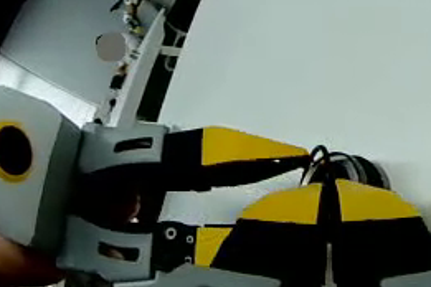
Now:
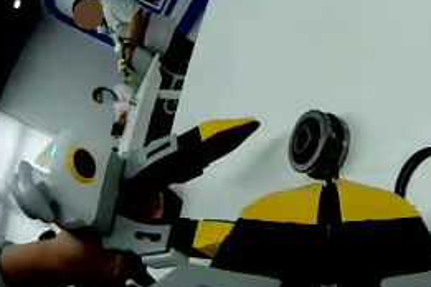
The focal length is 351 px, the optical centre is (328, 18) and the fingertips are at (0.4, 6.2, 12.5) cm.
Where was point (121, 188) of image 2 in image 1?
[74, 182]
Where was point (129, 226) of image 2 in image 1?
[88, 233]
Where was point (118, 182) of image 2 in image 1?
[69, 173]
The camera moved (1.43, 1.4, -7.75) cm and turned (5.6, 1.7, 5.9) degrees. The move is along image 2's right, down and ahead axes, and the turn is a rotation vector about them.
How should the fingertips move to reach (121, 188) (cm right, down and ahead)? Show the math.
Same point in image 1: (74, 182)
Lens distortion: too large to triangulate
Estimated depth ~ 21.8 cm
Right of the camera ~ -16.4 cm
Down from the camera ~ 13.5 cm
From the fingertips = (right, down, depth) - fingertips = (-16.4, 13.5, 21.8) - (0.4, 6.2, 12.5) = (-16.8, 7.3, 9.3) cm
Between the fingers? no
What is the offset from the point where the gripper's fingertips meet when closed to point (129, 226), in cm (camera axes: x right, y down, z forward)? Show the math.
Same point in image 1: (88, 233)
Lens distortion: too large to triangulate
Estimated depth ~ 19.1 cm
Right of the camera ~ -14.4 cm
Down from the camera ~ 15.1 cm
From the fingertips = (right, down, depth) - fingertips = (-14.4, 15.1, 19.1) - (0.4, 6.2, 12.5) = (-14.8, 8.9, 6.6) cm
Between the fingers? no
